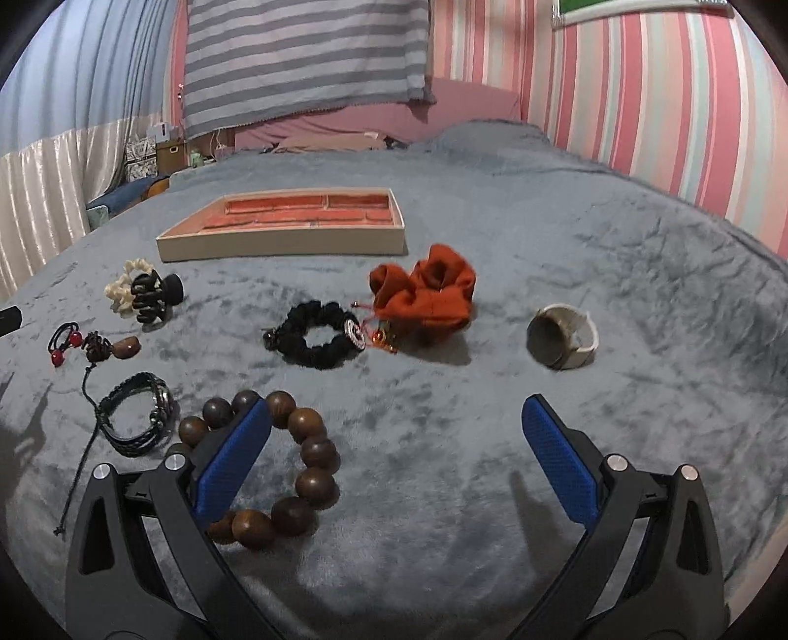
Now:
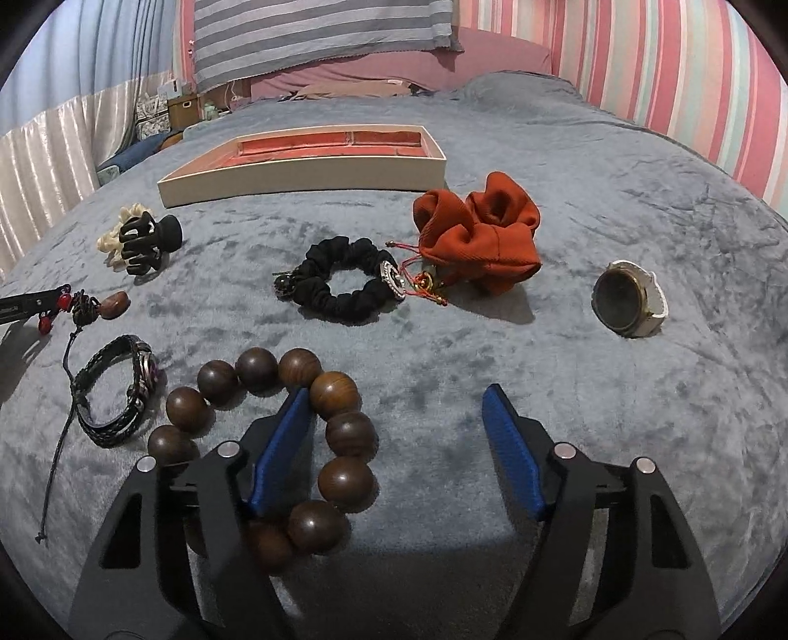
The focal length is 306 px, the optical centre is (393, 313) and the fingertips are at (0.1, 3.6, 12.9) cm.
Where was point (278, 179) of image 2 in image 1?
[262, 244]
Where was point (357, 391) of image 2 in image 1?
[322, 422]
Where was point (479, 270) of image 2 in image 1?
[419, 325]
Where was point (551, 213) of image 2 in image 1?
[497, 268]
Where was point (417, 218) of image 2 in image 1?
[372, 286]
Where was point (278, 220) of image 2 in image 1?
[264, 283]
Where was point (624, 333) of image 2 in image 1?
[555, 366]
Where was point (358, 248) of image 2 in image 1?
[328, 310]
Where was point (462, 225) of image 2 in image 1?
[406, 290]
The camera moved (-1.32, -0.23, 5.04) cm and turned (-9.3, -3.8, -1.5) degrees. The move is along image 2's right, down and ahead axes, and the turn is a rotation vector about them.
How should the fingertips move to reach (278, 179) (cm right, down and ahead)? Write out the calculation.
Match in image 1: (262, 244)
Lens distortion: too large to triangulate
Depth by eye ≈ 26.9 cm
Right of the camera ≈ -11.6 cm
Down from the camera ≈ -13.4 cm
From the fingertips = (right, down, depth) - fingertips = (-11.6, -13.4, 26.9) - (0.1, 3.6, 12.9) = (-11.7, -17.0, 14.0) cm
Is that point where the fingertips would close? no
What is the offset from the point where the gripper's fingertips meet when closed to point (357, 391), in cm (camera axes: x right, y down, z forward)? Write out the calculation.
Match in image 1: (322, 422)
Lens distortion: too large to triangulate
Depth by eye ≈ 12.1 cm
Right of the camera = (x - centre x) · depth / focal length = (357 - 393) · 12.1 / 306 = -1.4 cm
Down from the camera = (y - centre y) · depth / focal length = (391 - 313) · 12.1 / 306 = 3.1 cm
From the fingertips = (right, down, depth) - fingertips = (-1.4, 3.1, 12.1) - (0.1, 3.6, 12.9) = (-1.5, -0.5, -0.8) cm
Is that point where the fingertips would close? yes
